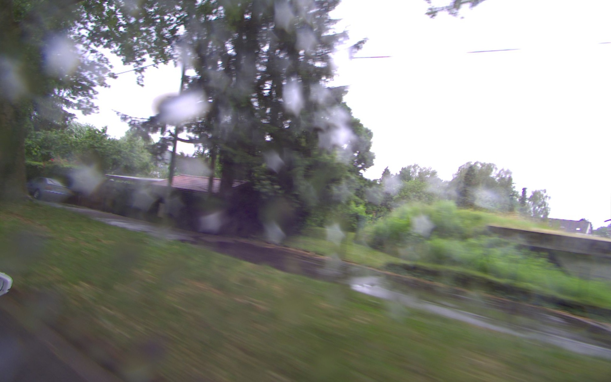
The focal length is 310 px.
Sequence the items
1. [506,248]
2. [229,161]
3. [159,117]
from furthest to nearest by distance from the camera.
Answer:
[159,117] > [506,248] > [229,161]

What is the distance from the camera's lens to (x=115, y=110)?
14.8 metres

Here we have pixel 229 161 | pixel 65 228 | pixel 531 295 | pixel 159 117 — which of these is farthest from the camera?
pixel 159 117

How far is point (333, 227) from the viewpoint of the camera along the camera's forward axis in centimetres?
2803

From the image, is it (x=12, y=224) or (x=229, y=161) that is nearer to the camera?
(x=12, y=224)

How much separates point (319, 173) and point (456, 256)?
6.12 metres

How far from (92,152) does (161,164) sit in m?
14.4

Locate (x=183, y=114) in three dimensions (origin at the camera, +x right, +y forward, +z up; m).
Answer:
(-6.75, 17.22, 4.48)

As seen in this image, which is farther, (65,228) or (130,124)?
(130,124)

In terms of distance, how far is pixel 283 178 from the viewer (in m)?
12.3

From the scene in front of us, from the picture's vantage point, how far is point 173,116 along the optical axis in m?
15.3

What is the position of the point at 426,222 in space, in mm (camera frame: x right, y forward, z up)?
(5982, 15732, -1123)

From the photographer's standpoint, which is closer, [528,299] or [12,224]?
[12,224]

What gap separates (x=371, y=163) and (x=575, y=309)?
28.0 metres

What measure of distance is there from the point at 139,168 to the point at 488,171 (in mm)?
59892

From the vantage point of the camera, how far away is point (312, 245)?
44.4ft

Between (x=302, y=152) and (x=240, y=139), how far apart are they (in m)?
3.41

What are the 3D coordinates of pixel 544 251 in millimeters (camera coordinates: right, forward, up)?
(9276, 12279, -1953)

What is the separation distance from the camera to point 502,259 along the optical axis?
1047 cm

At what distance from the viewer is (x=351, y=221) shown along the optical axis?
27.4 m

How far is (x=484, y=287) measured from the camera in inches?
350

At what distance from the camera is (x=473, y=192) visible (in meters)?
53.5

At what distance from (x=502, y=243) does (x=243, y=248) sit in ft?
35.0
